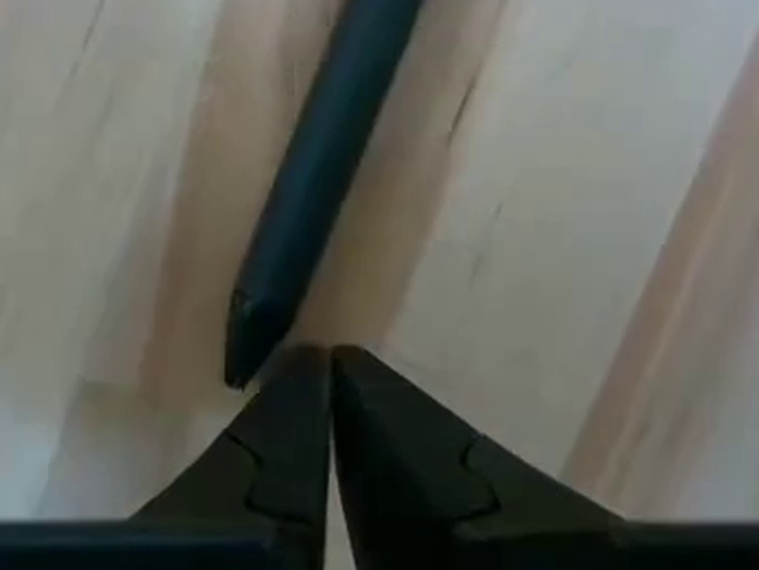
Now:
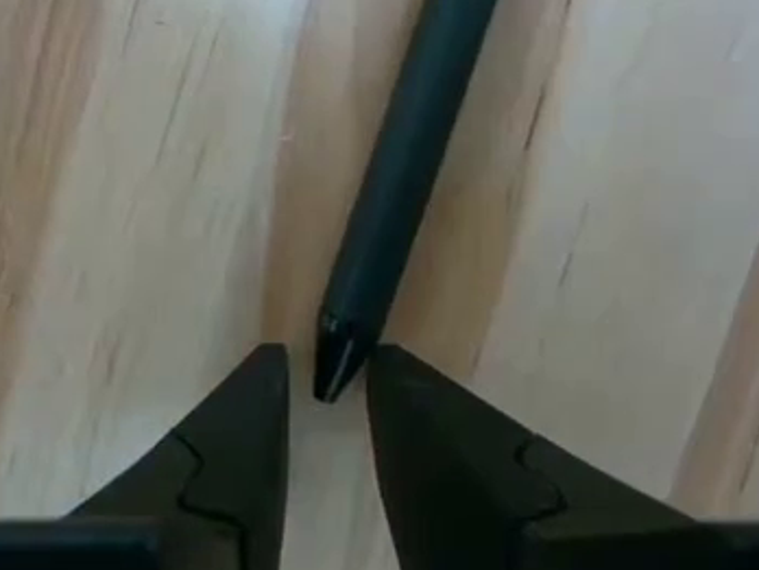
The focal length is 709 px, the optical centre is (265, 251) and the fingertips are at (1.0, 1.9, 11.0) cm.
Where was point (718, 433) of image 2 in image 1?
[604, 434]
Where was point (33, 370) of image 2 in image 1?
out of view
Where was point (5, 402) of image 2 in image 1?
out of view
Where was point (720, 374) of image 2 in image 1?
[610, 379]
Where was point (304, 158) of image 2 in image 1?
[221, 122]
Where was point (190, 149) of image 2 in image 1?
[95, 101]
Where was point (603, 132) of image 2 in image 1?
[524, 132]
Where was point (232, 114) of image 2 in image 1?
[147, 61]
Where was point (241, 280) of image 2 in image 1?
[140, 243]
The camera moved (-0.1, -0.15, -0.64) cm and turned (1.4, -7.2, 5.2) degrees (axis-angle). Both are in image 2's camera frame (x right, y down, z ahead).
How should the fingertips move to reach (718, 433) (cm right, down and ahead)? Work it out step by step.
In image 1: (604, 434)
Lens distortion: small, but the shift is too small to rely on once the turn is undone
Estimated depth ≈ 12.4 cm
Right of the camera = (x - centre x) * depth / focal length = (718 - 265) * 12.4 / 709 = 7.9 cm
Down from the camera = (y - centre y) * depth / focal length = (433 - 251) * 12.4 / 709 = 3.2 cm
Offset = (right, down, depth) - fingertips = (7.9, 3.2, 12.4) - (1.0, 1.9, 11.0) = (6.9, 1.3, 1.4) cm
Between the fingers? no
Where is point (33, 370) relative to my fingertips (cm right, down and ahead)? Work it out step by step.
In image 1: out of view, so can't triangulate
Estimated depth ≈ 9.9 cm
Right of the camera = (x - centre x) * depth / focal length = (33 - 265) * 9.9 / 709 = -3.2 cm
Down from the camera = (y - centre y) * depth / focal length = (370 - 251) * 9.9 / 709 = 1.7 cm
Offset = (right, down, depth) - fingertips = (-3.2, 1.7, 9.9) - (1.0, 1.9, 11.0) = (-4.2, -0.2, -1.1) cm
Between the fingers? maybe
